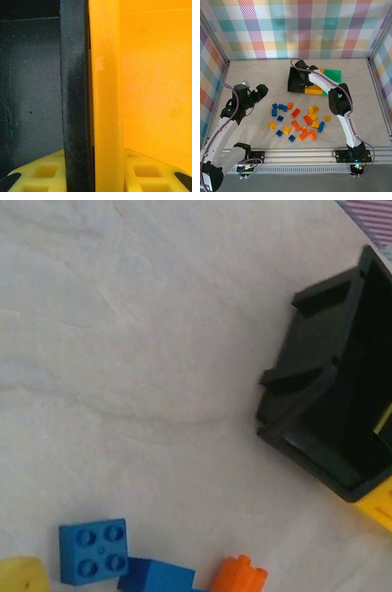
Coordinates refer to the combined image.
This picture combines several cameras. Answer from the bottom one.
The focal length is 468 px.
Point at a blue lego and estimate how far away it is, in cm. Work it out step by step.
Pixel: (93, 549)
Endpoints: (59, 556), (127, 549)
Size in pixels = √((127 - 59)² + (556 - 549)²) = 68 px
Actual size ≈ 3.5 cm
Distance = focal length × actual size / size in pixels = 468 × 3.5 / 68 = 24.1 cm
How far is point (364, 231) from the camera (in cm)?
59.7
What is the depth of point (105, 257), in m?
0.31
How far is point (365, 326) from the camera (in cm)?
44.3
